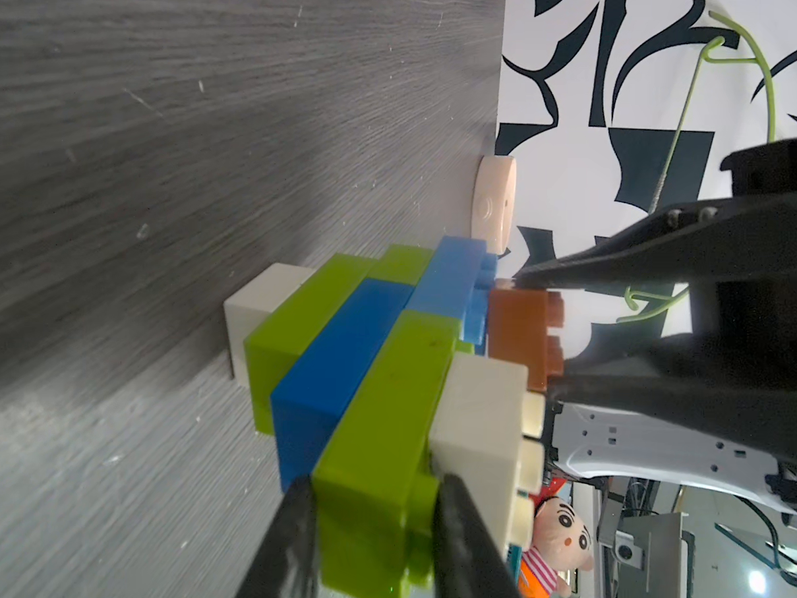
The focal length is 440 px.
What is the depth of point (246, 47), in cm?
13.7
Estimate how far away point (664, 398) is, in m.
0.13
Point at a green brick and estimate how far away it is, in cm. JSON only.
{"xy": [275, 345], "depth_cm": 12.1}
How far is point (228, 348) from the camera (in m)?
0.15
